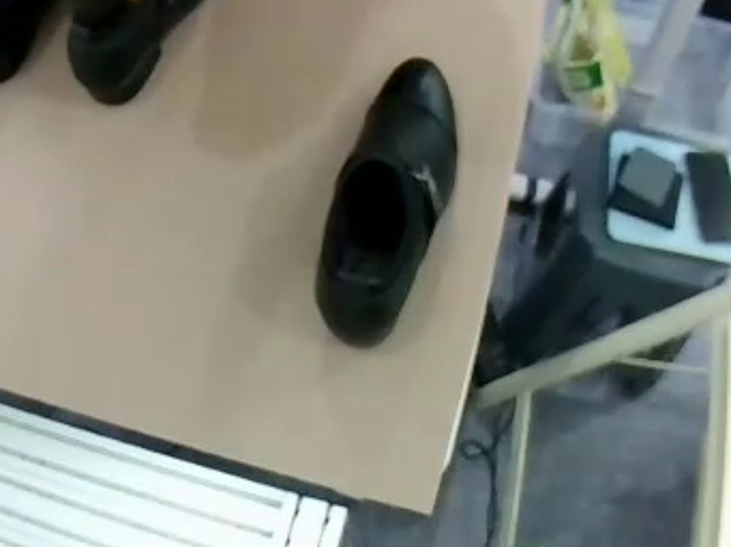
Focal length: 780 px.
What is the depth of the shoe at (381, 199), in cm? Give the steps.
Physical size ≈ 8.4 cm
Opposite edges: (336, 180), (436, 223)
Size in pixels = sqrt((436 - 336)^2 + (223 - 180)^2) = 109 px
Distance from the camera = focal length * physical size / size in pixels = 780 * 8.4 / 109 = 60.1 cm
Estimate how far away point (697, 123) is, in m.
1.534
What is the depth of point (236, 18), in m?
0.742
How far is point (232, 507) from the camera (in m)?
0.741
